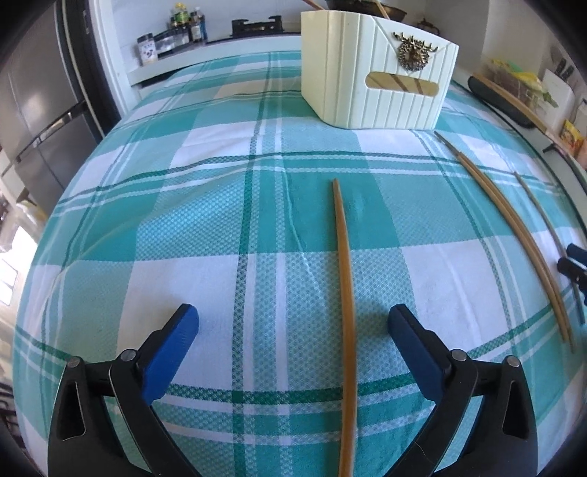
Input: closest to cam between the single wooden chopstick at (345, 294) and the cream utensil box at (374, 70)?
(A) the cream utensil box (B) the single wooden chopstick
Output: B
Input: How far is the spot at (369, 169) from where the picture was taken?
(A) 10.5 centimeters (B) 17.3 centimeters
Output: B
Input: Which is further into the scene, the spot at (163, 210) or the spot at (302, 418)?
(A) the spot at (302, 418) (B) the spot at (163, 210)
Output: B
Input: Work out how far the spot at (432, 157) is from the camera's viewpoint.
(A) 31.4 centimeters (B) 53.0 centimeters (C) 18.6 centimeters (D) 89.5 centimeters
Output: C
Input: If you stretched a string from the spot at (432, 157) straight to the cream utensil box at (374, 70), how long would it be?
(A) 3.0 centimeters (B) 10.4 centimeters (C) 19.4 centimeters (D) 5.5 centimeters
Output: B
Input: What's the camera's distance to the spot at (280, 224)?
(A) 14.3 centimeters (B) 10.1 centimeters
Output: A
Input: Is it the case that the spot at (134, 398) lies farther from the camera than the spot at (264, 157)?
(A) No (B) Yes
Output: A
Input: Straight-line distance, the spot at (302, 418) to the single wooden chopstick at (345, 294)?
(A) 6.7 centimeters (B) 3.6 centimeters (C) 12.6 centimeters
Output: A
